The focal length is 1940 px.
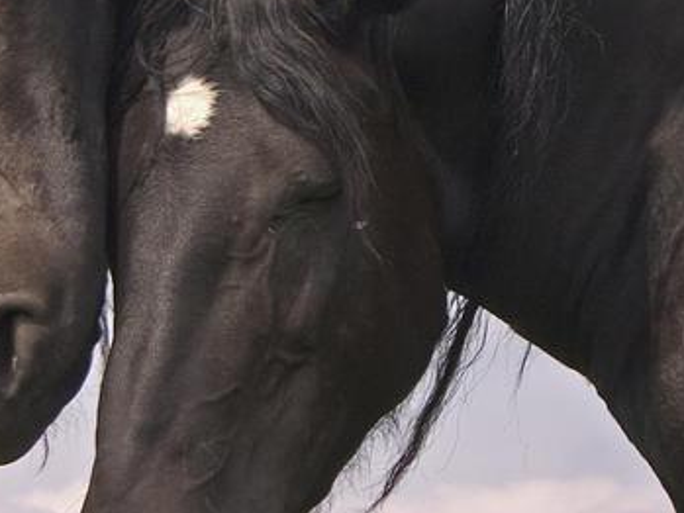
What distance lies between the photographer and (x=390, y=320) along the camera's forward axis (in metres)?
4.59

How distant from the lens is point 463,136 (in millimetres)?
4835

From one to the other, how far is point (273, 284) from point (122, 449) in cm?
49

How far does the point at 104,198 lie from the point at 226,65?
0.42m

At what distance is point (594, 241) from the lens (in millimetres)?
4754

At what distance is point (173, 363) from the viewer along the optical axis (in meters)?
4.29

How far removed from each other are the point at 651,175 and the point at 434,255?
22.0 inches

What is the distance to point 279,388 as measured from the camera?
14.5 feet

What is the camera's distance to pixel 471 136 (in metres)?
4.84

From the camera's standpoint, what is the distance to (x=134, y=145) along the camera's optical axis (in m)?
4.54

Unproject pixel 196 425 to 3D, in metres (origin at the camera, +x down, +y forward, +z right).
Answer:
(0.37, 4.29, -0.32)

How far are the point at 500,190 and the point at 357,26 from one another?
56cm

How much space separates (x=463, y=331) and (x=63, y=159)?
1.33 metres

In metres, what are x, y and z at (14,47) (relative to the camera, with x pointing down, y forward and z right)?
(-0.49, 4.51, -0.76)

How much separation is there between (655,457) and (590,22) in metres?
1.07

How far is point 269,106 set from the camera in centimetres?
442

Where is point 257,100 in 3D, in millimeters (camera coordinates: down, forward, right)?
(-356, 4430, -193)

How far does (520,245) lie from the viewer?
4.87m
